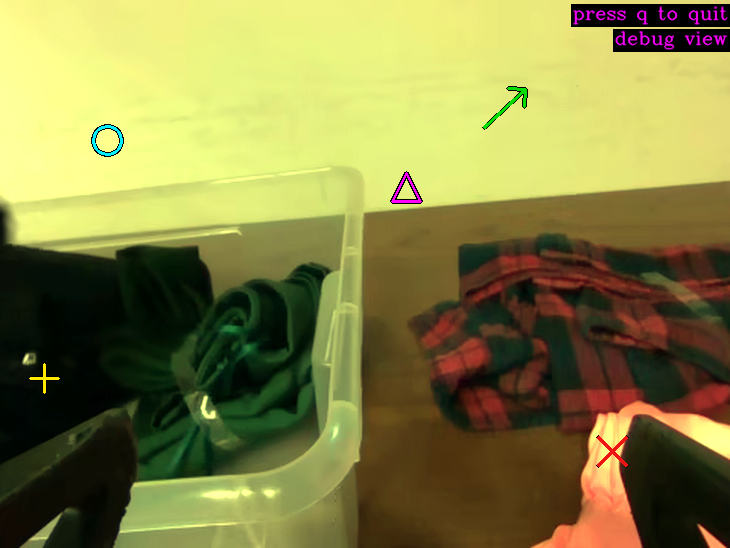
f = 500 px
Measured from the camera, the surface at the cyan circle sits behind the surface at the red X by 358 mm.
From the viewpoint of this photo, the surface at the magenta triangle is 615 mm away.
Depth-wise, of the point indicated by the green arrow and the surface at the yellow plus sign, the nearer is the surface at the yellow plus sign.
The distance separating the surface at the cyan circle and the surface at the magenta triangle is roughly 371 mm.
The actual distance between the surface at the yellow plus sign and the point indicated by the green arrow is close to 531 mm.
